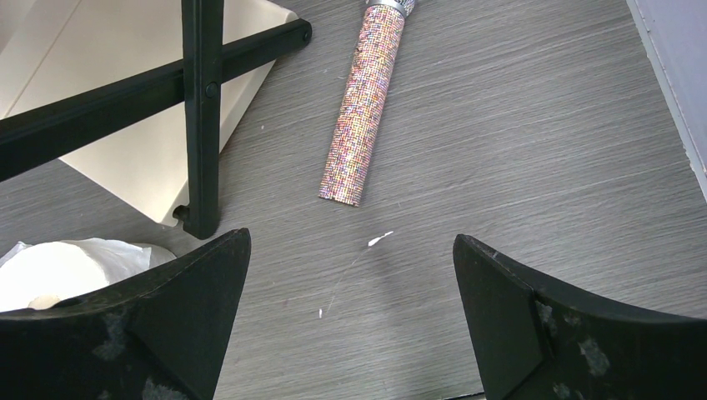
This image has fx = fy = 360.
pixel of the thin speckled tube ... (363, 109)
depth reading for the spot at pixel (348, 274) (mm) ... 342
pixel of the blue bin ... not in view
